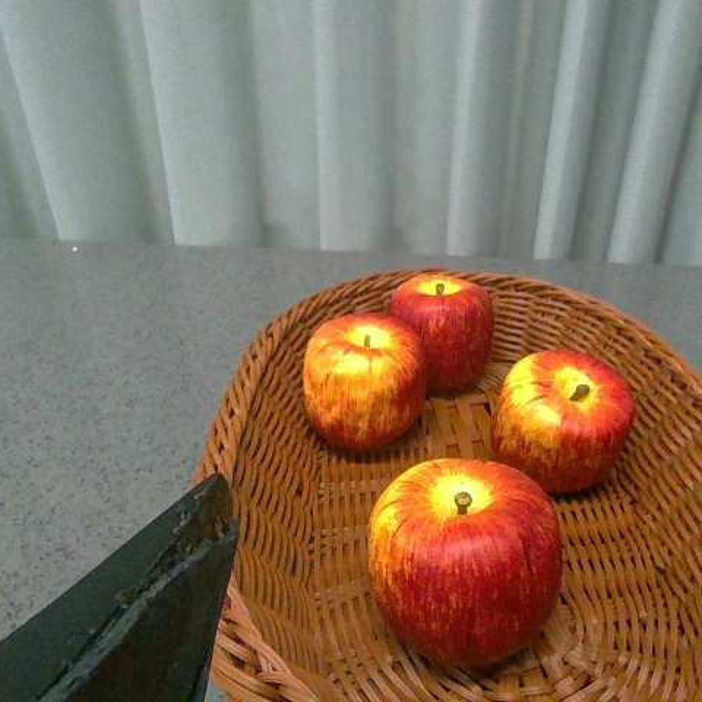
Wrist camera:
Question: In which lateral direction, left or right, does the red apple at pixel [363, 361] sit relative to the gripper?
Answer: left

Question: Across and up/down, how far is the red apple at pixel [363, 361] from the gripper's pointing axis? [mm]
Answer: 34 mm to the left, then 79 mm down

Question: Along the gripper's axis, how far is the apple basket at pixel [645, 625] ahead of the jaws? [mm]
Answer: ~73 mm

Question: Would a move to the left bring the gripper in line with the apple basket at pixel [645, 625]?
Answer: no

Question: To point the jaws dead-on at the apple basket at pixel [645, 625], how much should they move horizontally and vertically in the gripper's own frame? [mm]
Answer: 86 mm to the right, then 142 mm down

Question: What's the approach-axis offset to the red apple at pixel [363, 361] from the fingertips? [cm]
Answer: ~17.7 cm

